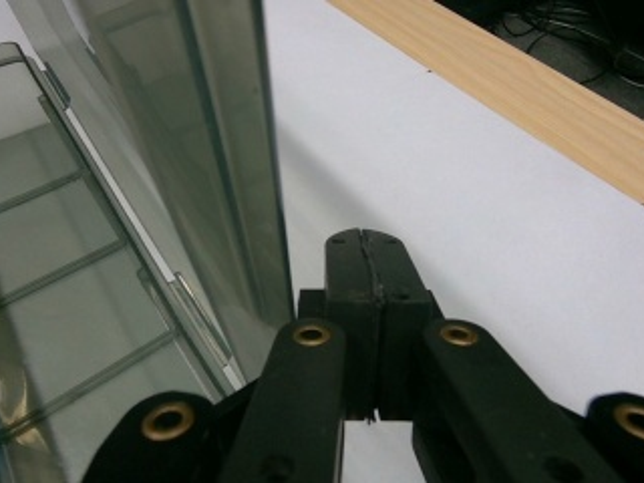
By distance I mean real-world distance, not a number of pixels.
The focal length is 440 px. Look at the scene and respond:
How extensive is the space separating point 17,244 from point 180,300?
3.02 inches

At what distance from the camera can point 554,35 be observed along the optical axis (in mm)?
1458

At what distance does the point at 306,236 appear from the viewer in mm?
183

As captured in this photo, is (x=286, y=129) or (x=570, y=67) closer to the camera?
(x=286, y=129)

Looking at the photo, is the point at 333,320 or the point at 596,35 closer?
the point at 333,320

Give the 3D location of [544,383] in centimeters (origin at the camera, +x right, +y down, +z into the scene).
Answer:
(7.6, 4.9, 14.9)

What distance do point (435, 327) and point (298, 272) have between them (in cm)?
10.3

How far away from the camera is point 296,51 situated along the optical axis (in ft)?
0.867

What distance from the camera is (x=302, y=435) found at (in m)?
0.052

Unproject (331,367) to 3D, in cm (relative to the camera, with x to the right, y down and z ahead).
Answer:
(0.1, 1.8, 6.3)

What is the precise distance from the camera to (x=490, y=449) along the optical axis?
5.0 centimetres

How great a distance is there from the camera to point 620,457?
2.02 inches

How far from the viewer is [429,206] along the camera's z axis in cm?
19.4

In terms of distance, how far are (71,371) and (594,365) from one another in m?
0.181

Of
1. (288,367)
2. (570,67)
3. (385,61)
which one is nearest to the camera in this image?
(288,367)

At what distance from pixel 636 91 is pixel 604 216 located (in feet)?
4.729

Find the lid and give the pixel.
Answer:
(200,151)

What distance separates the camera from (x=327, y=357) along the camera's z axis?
6.6 centimetres
